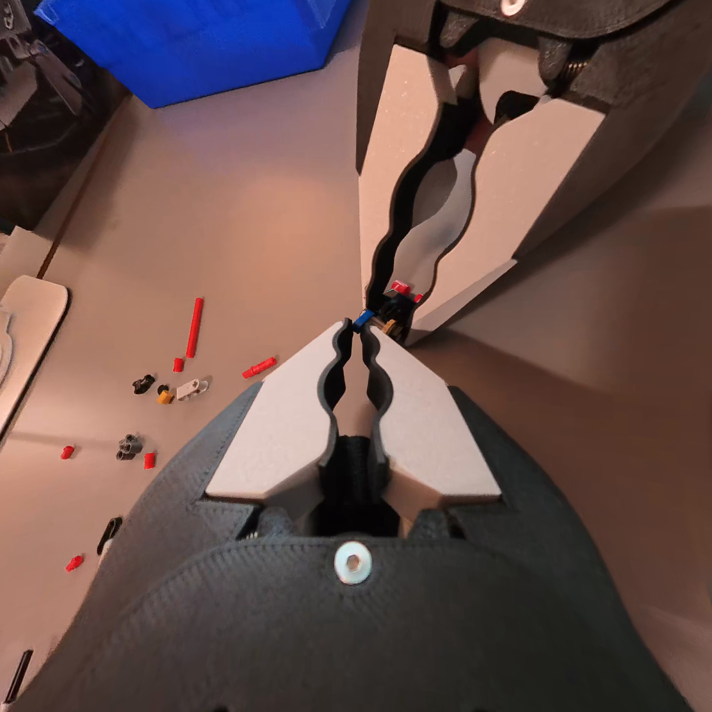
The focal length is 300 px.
Input: From the camera, how far is the dark grey connector at <129, 447>?
Output: Approx. 8.2 inches
Input: What's the camera's distance to the blue box at <193, 46>?
Output: Approx. 10.6 inches
Input: How much distance separates the camera from the bench at <250, 216>?
Output: Approx. 9.3 inches
Input: What's the camera depth reading for the spot at pixel <0, 236>?
Output: Approx. 73.3 inches
Input: When you look at this photo, can you tell me which of the two, the light grey connector at <193, 389> or the spot at pixel <399, 139>, is positioned farther away from the camera that took it?
Output: The light grey connector at <193, 389>
